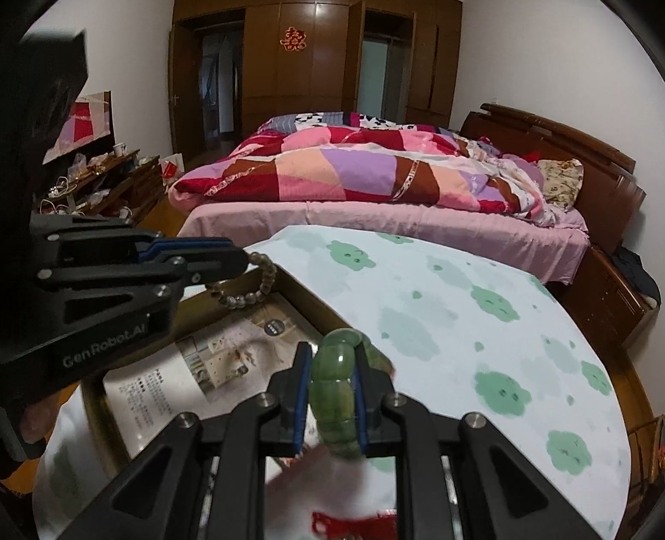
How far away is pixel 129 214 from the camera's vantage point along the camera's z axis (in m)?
1.47

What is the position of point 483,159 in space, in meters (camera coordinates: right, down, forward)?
(0.888, -0.662, 1.263)

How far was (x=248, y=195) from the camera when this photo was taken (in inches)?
30.47

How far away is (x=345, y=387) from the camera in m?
0.10

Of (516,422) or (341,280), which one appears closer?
(516,422)

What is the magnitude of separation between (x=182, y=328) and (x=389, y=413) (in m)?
0.20

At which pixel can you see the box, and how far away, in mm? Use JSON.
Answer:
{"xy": [302, 298], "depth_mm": 226}

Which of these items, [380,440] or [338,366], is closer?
[380,440]

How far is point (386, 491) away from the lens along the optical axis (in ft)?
0.42

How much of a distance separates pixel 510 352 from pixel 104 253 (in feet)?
1.13

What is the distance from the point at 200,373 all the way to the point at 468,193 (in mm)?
1050

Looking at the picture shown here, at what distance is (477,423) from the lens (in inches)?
2.36

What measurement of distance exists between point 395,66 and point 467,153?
2.66 m

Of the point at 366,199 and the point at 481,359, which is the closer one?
the point at 481,359

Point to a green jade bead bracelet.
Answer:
(335, 389)

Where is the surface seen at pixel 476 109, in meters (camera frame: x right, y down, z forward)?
(1.670, -1.887, 2.305)

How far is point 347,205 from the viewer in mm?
812

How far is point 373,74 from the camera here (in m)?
3.04

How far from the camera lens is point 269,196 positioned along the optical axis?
0.78 meters
